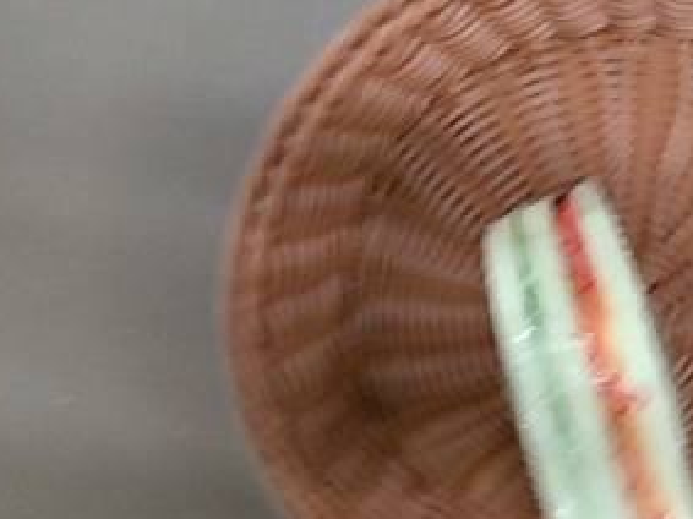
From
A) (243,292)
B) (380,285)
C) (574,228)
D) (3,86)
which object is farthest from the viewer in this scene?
(3,86)

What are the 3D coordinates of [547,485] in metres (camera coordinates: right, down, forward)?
(0.064, 0.073, 0.297)

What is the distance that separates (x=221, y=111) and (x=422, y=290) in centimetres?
10.6

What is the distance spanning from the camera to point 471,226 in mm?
373

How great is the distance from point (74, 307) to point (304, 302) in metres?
0.112

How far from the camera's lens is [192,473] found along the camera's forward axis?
1.443 ft

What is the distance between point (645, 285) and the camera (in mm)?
362

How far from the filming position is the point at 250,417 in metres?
0.369

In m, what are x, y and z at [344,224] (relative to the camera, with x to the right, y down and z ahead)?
(0.000, -0.013, 0.377)

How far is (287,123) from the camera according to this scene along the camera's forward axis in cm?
33.6

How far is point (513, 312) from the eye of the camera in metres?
0.329

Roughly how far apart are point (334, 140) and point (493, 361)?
0.109 m

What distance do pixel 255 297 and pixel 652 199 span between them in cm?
15.3

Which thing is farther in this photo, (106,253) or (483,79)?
(106,253)

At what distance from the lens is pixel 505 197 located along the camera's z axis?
0.367 metres

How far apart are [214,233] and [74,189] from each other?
2.32 inches

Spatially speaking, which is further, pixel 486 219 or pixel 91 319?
pixel 91 319

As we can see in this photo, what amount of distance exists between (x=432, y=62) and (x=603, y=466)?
15.3 cm

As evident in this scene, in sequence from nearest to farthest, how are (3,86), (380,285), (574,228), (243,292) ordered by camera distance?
(574,228)
(243,292)
(380,285)
(3,86)

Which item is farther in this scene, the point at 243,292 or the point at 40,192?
the point at 40,192

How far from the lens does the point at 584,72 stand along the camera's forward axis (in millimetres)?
352

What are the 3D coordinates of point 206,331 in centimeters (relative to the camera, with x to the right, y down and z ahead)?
(-5.7, 3.2, 42.1)

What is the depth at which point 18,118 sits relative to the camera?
41.6cm
